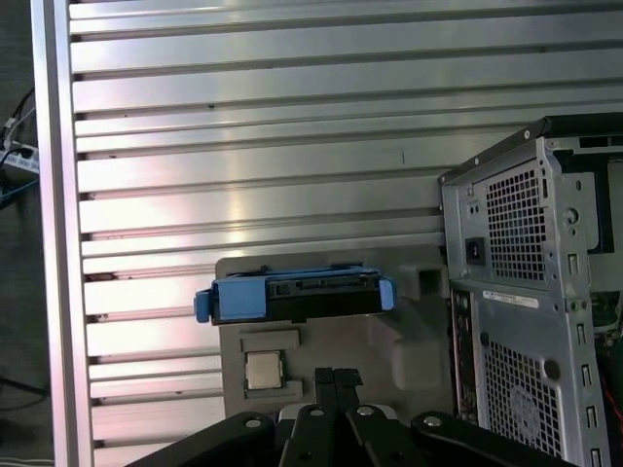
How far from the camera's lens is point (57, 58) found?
38.0cm

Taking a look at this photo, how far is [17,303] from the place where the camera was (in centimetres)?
118.4

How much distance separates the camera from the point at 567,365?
210 mm

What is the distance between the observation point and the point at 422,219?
38.4cm

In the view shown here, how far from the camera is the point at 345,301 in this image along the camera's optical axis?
22.3cm

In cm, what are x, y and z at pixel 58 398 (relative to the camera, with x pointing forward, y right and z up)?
(36.7, -24.1, -15.4)

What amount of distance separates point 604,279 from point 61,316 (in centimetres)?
44.3

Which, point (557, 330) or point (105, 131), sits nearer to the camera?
point (557, 330)

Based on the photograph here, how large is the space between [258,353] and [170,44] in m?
0.319

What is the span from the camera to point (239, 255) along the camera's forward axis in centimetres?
37.9

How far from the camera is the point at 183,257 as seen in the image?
0.378 metres

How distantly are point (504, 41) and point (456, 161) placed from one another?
0.452 feet

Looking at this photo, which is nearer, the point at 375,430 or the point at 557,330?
the point at 375,430

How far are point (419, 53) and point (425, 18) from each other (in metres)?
0.036

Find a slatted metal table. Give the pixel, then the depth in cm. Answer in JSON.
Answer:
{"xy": [244, 117], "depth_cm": 38.6}

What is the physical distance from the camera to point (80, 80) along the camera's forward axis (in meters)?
0.385

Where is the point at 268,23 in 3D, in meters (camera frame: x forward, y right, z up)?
(0.390, -0.042, 0.218)

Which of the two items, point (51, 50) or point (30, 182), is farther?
point (30, 182)
